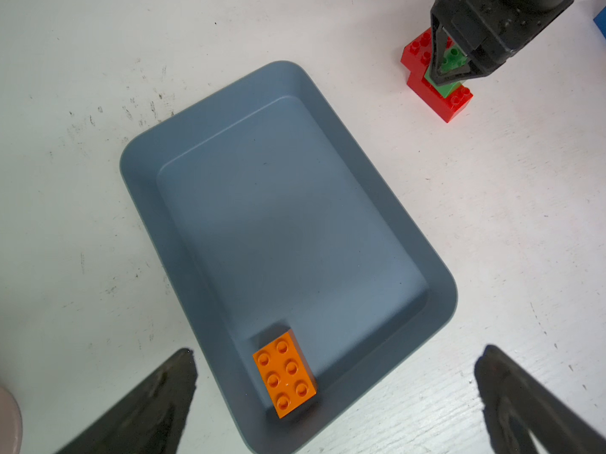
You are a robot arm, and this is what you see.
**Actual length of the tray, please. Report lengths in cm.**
27.3

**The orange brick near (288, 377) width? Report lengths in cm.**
3.3

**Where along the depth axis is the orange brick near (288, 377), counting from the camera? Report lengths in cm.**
22.0

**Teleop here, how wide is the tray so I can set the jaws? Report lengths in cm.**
19.0

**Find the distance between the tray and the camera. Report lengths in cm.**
27.1

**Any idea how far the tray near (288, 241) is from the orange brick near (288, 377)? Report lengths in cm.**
10.5

